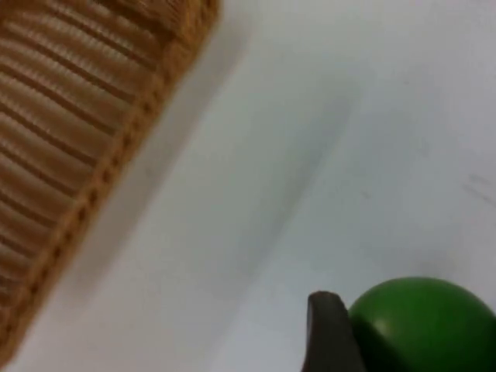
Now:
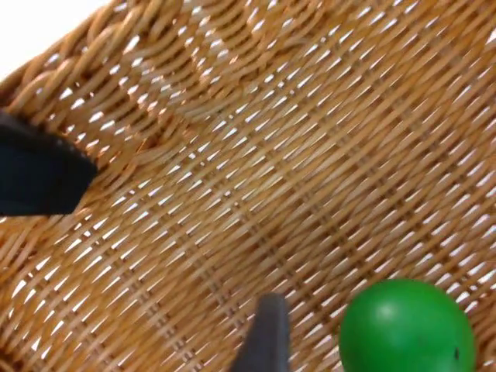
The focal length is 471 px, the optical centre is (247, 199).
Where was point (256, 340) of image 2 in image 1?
on the gripper
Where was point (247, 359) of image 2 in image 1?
on the gripper
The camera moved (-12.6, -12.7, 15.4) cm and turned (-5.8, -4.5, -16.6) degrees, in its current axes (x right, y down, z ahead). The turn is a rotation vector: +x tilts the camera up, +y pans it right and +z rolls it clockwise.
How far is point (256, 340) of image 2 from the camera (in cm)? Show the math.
In image 1: it moves with the camera, so can't triangulate
Estimated depth ≈ 9.2 cm
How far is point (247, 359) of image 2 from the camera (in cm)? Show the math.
In image 1: it moves with the camera, so can't triangulate
Estimated depth ≈ 8.6 cm
